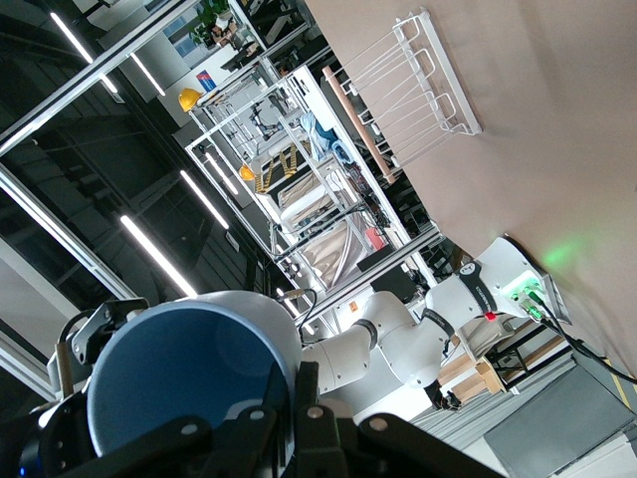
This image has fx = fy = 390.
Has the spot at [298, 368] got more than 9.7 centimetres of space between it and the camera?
Yes
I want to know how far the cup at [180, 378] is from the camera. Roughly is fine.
Approx. 19 centimetres
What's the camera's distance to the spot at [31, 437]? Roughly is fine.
Approx. 23 centimetres
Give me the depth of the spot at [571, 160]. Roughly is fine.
Approx. 52 centimetres
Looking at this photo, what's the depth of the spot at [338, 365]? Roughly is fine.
Approx. 77 centimetres
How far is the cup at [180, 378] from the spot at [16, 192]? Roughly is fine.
Approx. 143 centimetres
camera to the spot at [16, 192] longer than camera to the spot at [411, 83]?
Yes
